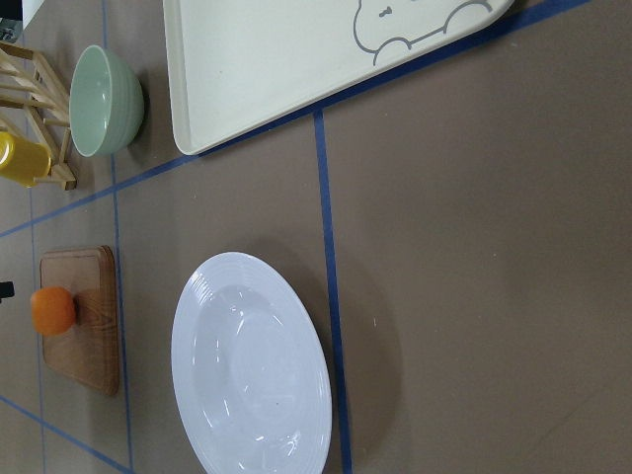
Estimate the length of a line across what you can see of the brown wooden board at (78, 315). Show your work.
Actual size ≈ 20.9 cm
Edges: (77, 249), (81, 382)
Size in pixels = √((81 − 77)² + (382 − 249)²) = 133 px
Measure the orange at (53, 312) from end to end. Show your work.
Actual size ≈ 7.3 cm
Edges: (49, 287), (57, 334)
Size in pixels = √((57 − 49)² + (334 − 287)²) = 48 px
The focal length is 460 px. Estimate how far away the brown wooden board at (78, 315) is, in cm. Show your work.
Distance = focal length × actual size ÷ size in pixels = 460 × 20.9 ÷ 133 = 72.3 cm
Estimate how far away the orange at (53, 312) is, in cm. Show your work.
Distance = focal length × actual size ÷ size in pixels = 460 × 7.3 ÷ 48 = 70.0 cm
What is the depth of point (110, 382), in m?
0.65
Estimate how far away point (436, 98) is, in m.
0.30
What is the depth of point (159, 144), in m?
0.56
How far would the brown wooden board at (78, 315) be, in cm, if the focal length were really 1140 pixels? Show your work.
Distance = focal length × actual size ÷ size in pixels = 1140 × 20.9 ÷ 133 = 179.1 cm
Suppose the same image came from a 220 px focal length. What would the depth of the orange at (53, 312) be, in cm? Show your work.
Distance = focal length × actual size ÷ size in pixels = 220 × 7.3 ÷ 48 = 33.5 cm
